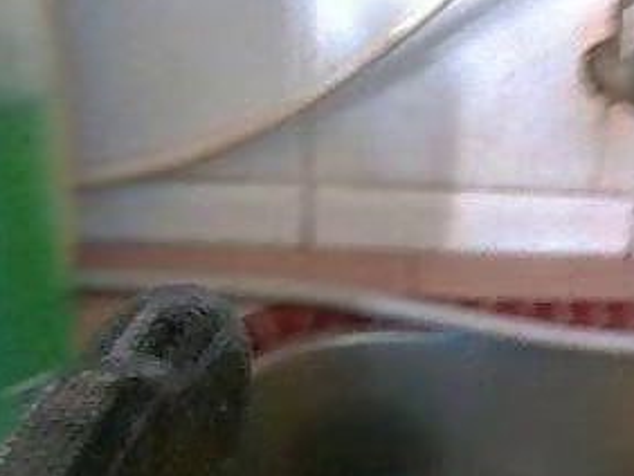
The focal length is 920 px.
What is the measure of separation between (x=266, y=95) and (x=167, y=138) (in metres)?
0.056

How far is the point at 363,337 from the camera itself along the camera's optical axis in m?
0.432

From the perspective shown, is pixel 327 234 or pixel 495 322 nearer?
pixel 495 322

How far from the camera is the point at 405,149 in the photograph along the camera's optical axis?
48.9 cm

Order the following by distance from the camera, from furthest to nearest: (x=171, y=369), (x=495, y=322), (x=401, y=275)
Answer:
(x=401, y=275) > (x=495, y=322) > (x=171, y=369)

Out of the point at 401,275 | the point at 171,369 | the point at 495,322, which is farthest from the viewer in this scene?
the point at 401,275

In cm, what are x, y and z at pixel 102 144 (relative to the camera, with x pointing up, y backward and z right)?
(4.7, -48.8, -10.7)

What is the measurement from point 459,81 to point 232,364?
0.400 meters

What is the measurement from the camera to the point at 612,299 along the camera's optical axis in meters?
0.454

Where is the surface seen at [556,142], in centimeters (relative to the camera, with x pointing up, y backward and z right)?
(5.3, -48.7, 13.1)

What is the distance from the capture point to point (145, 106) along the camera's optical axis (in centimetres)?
48.2

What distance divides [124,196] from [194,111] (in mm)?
59

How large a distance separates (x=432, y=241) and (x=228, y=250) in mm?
112

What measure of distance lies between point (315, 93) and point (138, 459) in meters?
0.405

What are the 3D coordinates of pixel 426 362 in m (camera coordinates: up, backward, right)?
(-0.060, -0.436, 0.053)

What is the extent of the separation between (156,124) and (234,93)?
0.043m

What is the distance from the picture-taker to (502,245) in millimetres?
509

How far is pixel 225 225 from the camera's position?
1.656ft

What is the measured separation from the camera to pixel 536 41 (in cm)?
46.6

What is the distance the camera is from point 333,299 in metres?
0.434

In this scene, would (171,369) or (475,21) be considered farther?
(475,21)

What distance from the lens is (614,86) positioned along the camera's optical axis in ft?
1.461
